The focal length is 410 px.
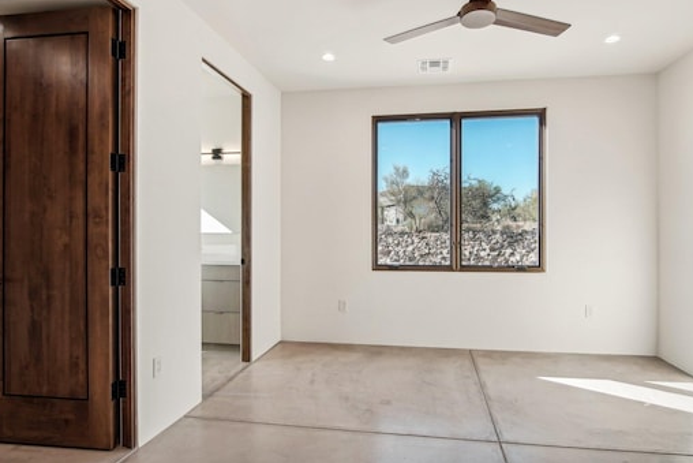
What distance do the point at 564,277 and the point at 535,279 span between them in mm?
277

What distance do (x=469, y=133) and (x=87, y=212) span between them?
346cm

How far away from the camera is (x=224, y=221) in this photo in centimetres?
483

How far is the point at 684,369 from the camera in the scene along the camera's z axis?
3.44 m

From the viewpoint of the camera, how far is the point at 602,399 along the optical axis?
293cm

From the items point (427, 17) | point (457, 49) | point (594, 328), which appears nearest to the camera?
point (427, 17)

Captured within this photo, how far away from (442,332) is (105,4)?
3832mm

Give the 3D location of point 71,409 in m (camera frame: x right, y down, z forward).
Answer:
(-1.55, 1.00, 2.42)

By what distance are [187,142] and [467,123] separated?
2.80 m

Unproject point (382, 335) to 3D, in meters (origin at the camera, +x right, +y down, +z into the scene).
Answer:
(0.40, 1.11, 4.38)

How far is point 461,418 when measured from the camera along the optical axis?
2686 mm

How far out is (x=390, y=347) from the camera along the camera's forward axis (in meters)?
4.31

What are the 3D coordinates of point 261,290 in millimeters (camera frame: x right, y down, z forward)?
(-829, 576, 4079)

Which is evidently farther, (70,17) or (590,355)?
(590,355)

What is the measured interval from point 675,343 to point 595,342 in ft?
2.14

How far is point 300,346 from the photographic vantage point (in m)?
4.40

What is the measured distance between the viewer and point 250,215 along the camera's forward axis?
3.83m

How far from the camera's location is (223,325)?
172 inches

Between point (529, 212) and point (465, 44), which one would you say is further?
point (529, 212)

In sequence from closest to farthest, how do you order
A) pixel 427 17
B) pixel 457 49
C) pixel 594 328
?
pixel 427 17
pixel 457 49
pixel 594 328

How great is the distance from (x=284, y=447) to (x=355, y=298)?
2.16m

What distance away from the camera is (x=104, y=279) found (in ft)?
7.69

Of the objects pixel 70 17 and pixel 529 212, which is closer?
pixel 70 17
